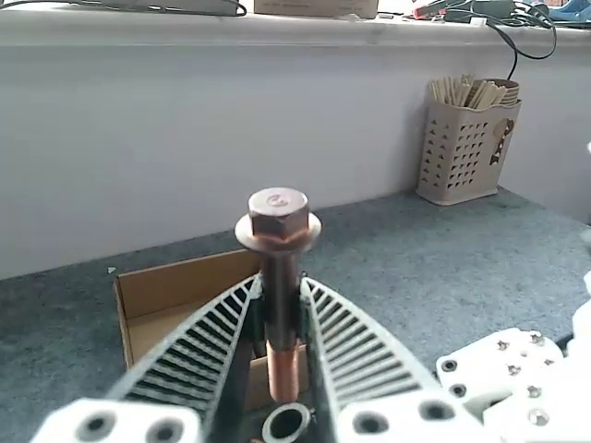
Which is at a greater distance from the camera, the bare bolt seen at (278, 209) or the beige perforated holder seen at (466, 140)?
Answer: The beige perforated holder
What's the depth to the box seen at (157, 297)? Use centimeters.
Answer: Approx. 41.0 cm
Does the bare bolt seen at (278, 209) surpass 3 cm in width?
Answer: No
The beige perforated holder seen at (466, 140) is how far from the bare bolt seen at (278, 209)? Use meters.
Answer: Approx. 0.612 m
